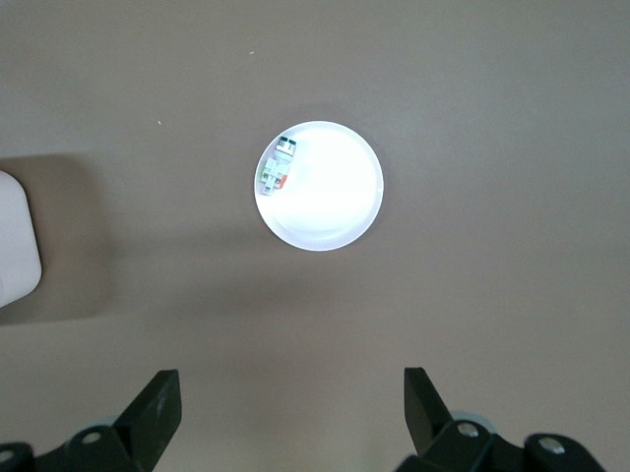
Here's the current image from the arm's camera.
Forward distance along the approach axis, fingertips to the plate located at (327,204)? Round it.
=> 0.41 m
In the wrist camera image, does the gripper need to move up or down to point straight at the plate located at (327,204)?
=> up
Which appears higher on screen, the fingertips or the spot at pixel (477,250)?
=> the spot at pixel (477,250)
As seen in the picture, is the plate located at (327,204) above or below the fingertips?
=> above
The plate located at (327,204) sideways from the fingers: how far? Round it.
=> right 0.03 m
